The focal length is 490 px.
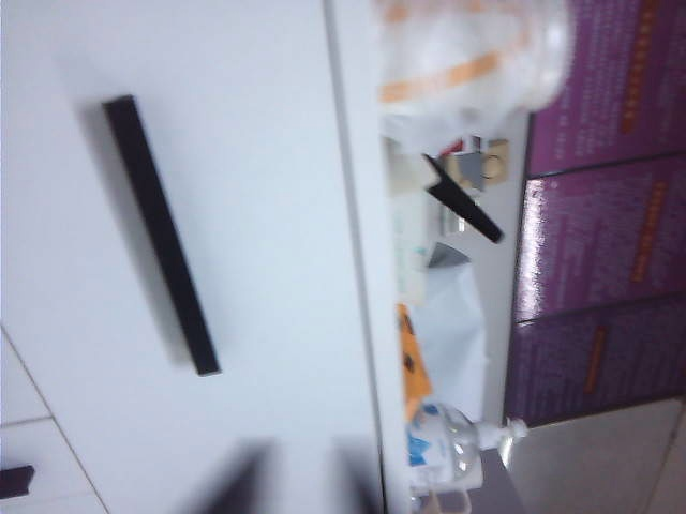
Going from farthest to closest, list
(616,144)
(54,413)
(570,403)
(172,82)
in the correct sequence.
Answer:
(570,403) → (616,144) → (54,413) → (172,82)

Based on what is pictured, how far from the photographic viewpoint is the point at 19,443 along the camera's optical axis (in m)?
0.29

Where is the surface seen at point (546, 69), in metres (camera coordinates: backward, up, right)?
(-0.298, 0.116, 0.118)

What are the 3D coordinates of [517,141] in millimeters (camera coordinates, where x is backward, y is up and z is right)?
(-1013, 242, 342)

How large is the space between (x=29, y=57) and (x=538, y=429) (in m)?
1.53

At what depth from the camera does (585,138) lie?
39.71 inches

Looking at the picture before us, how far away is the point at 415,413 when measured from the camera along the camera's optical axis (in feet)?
1.78

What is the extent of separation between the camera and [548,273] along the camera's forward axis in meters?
1.18

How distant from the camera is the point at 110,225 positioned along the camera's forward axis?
23.9 cm

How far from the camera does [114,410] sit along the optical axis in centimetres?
29.3

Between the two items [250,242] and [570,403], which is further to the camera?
[570,403]

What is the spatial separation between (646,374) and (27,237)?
1.57m

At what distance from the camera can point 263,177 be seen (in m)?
0.24

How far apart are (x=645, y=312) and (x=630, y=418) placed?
1.316 ft

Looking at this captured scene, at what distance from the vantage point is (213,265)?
0.847ft

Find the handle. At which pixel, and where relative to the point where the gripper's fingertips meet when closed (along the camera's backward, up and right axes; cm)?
(161, 236), offset (-13.8, 4.9, -8.2)

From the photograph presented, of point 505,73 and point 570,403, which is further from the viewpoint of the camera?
point 570,403

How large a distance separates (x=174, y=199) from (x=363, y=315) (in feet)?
0.41
